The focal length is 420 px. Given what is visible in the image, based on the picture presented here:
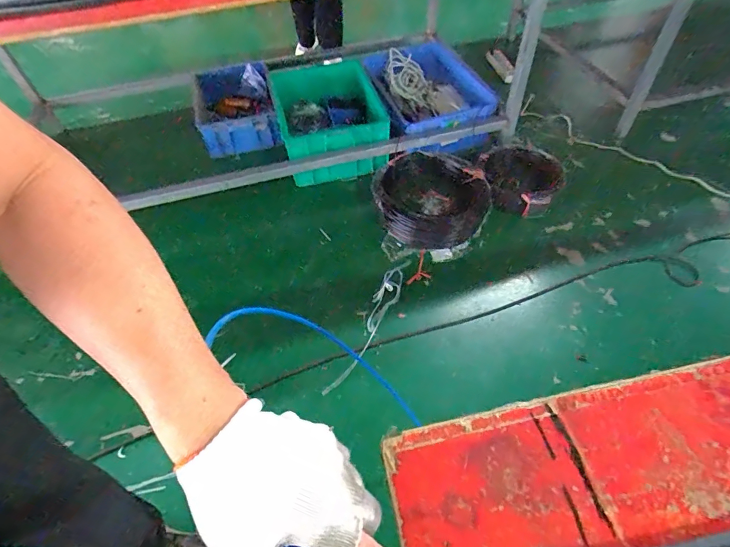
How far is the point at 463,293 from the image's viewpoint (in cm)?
133.8

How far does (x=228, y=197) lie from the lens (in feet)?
5.366

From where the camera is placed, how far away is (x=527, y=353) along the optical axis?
117.3cm

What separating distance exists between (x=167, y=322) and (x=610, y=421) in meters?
0.353

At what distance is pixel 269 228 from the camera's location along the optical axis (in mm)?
1635

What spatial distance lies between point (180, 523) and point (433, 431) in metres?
0.901

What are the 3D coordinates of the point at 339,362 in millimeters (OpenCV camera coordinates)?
(-74, 257, 1202)

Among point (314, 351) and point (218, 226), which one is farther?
point (218, 226)

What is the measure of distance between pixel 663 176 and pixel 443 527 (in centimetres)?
156.5

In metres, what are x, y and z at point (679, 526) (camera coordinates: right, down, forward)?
(0.220, 0.177, 0.290)

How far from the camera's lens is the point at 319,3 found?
2295 millimetres

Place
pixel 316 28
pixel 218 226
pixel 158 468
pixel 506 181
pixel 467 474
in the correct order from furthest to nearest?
pixel 316 28
pixel 218 226
pixel 506 181
pixel 158 468
pixel 467 474

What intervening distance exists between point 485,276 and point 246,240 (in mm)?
922

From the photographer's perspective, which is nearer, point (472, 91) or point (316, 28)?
point (472, 91)

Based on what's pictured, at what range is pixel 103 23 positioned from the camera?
1056 mm

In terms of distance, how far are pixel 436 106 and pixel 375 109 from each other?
0.269 metres

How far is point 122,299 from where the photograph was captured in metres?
0.286

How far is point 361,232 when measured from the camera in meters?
1.488

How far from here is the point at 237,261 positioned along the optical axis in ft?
5.389

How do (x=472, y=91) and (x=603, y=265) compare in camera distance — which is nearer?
(x=603, y=265)

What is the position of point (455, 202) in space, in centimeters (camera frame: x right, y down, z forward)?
(33.7, -26.5, 154.0)

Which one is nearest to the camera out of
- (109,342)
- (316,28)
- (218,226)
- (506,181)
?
(109,342)

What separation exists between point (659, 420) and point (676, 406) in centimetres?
2.2
